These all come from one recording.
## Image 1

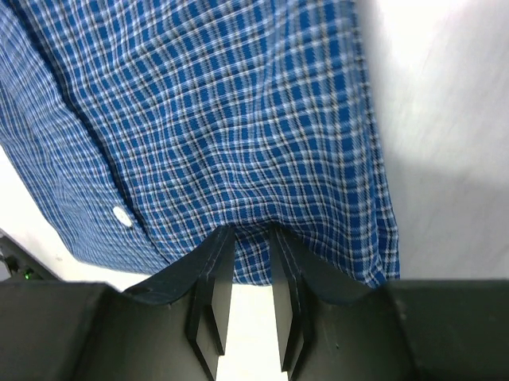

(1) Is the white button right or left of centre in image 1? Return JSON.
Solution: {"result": "left"}
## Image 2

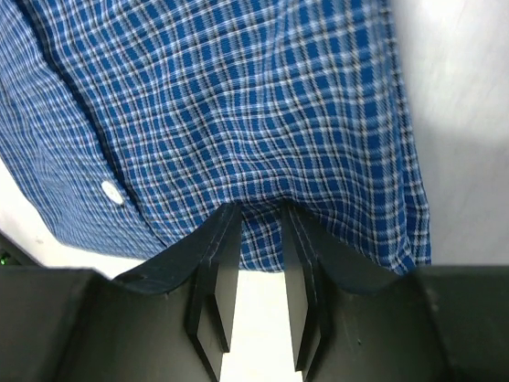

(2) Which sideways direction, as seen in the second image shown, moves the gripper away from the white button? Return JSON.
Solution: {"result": "right"}
